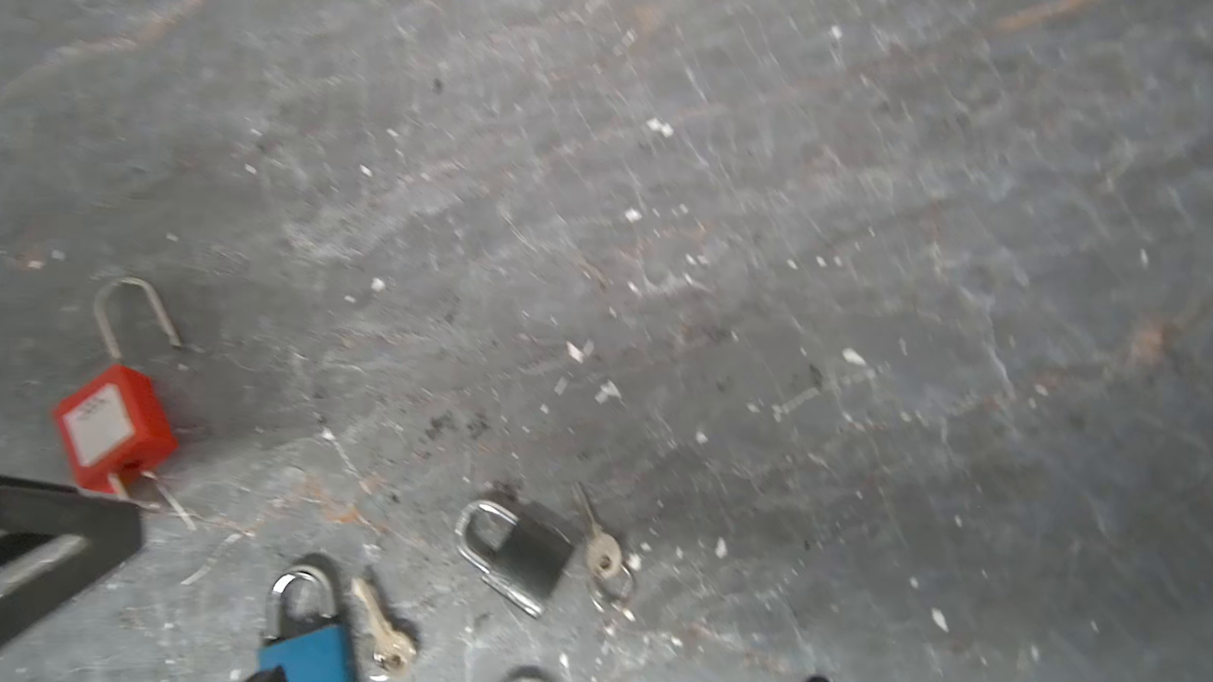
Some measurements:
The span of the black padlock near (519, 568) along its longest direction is 2 inches.
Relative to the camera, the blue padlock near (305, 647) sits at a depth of 9 inches.
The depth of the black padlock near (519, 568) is 8 inches.
